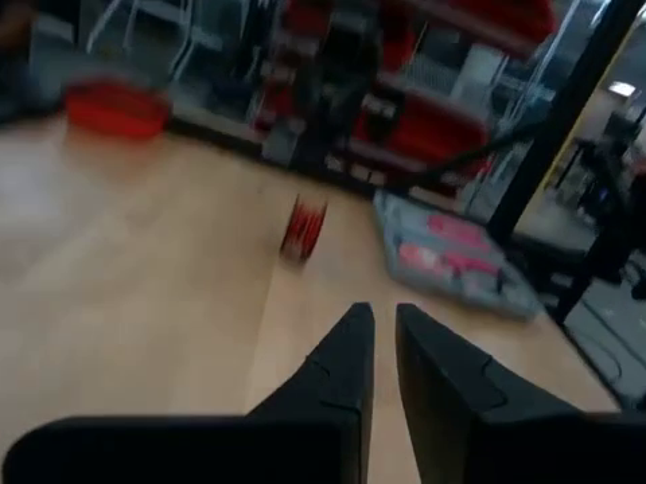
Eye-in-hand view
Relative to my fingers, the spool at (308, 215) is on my left.
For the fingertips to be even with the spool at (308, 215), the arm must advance 35.6cm.
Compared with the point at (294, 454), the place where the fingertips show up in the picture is higher.
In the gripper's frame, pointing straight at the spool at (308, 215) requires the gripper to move down.
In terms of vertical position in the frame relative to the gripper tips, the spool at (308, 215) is further up.
